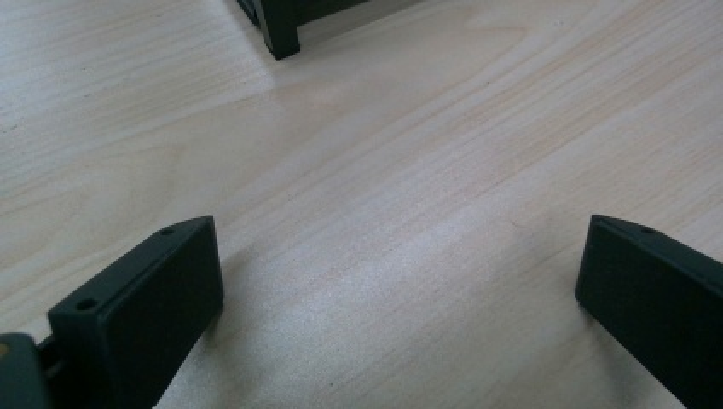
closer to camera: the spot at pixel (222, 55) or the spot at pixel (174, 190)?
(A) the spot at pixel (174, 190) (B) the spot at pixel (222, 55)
A
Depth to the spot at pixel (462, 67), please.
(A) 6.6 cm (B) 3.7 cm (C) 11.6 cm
C
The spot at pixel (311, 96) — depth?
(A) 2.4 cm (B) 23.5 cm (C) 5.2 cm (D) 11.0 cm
D
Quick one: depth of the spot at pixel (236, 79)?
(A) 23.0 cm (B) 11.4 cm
B
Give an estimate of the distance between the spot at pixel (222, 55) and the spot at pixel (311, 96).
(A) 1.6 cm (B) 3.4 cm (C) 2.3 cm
B
